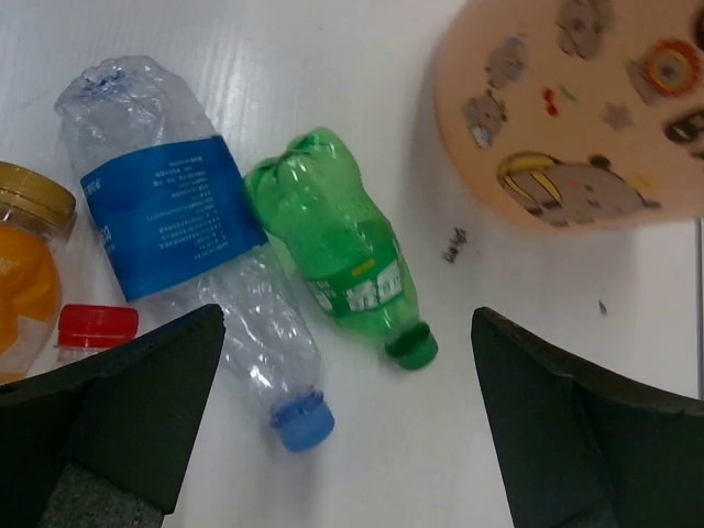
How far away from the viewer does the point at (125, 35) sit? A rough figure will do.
Its depth is about 240 millimetres.
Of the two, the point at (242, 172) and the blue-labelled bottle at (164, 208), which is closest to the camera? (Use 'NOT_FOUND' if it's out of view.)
The blue-labelled bottle at (164, 208), I think.
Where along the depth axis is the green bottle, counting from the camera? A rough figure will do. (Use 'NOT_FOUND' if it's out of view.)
224 millimetres.
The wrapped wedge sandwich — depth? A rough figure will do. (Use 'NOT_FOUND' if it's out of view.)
NOT_FOUND
